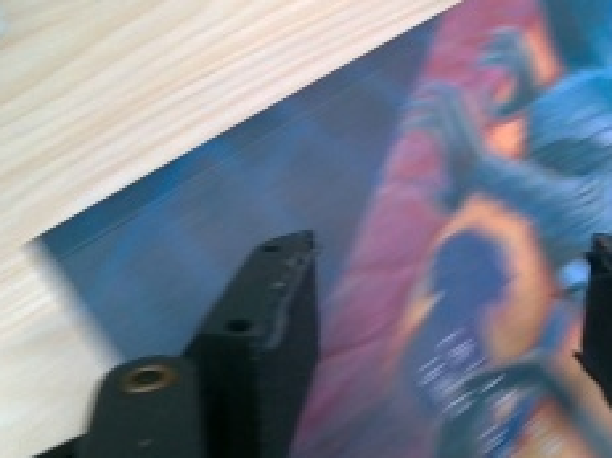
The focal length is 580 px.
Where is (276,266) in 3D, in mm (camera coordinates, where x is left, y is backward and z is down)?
(4, -89, 6)

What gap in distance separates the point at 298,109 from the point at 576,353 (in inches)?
2.92

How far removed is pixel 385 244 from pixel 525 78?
6.4 cm

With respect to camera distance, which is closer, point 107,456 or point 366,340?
point 107,456

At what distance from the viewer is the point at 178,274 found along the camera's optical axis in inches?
3.98

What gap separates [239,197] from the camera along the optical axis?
109mm

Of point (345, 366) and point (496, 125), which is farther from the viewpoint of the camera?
point (496, 125)

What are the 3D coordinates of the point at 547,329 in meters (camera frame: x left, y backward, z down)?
(-0.041, -0.093, 0.017)

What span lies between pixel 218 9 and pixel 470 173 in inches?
6.78

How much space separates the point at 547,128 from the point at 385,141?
38mm

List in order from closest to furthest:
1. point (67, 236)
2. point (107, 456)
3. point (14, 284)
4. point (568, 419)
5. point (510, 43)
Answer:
point (107, 456), point (568, 419), point (67, 236), point (510, 43), point (14, 284)

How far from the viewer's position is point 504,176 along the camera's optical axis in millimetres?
114

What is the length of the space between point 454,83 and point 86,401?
131mm

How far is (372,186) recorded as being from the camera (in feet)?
0.366

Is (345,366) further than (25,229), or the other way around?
(25,229)

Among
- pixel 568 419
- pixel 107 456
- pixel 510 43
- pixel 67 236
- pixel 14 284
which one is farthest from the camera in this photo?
pixel 14 284

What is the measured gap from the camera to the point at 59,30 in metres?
0.242

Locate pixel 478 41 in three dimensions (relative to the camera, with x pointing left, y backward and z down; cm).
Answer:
(-4.4, -14.3, -4.8)

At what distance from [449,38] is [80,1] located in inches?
6.69

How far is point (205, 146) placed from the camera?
0.385 ft

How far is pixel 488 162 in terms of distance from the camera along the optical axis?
0.116 metres

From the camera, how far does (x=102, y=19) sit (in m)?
0.246

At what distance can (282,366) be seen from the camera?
0.075 metres
